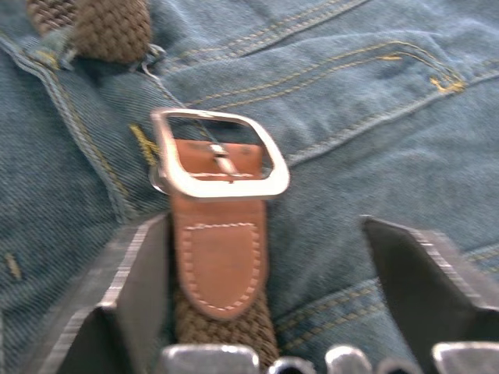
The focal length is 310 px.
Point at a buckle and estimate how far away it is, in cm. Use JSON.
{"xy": [266, 188], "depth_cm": 10.2}
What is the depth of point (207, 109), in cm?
13.1
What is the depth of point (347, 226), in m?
0.119
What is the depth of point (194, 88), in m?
0.136
